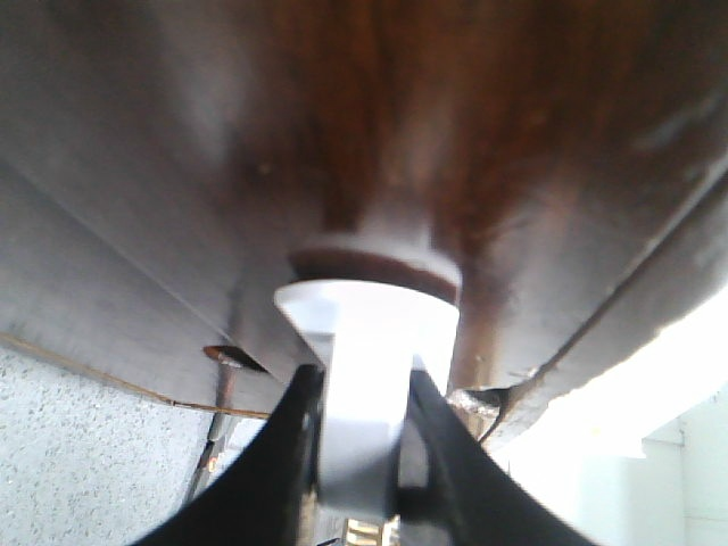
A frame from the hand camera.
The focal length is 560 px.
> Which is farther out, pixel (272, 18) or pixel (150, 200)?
Pixel (150, 200).
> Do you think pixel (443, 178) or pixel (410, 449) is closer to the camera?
Pixel (443, 178).
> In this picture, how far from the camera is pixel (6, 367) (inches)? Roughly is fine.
Approx. 9 inches.
